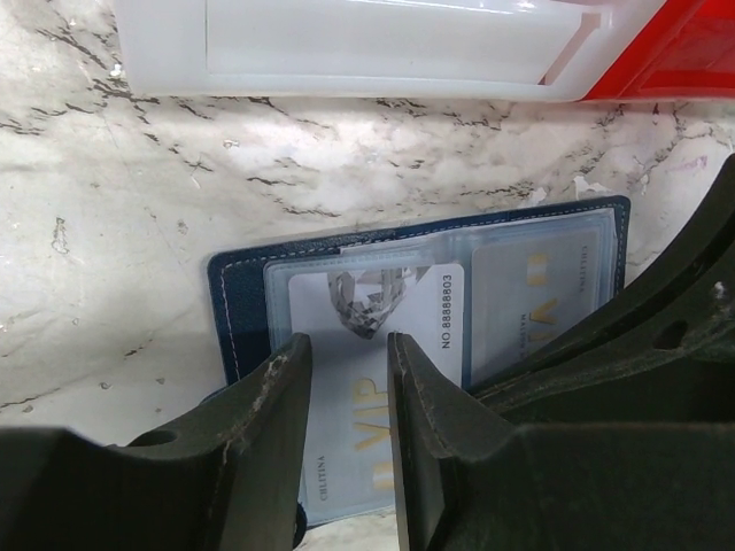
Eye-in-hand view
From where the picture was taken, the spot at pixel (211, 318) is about 14.8 cm away.
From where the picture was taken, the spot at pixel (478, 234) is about 17.3 cm away.
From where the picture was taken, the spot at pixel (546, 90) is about 13.6 cm away.
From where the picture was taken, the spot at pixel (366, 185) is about 15.7 cm away.
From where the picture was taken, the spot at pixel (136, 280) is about 13.7 cm away.
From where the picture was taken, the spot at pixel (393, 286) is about 16.4 cm away.
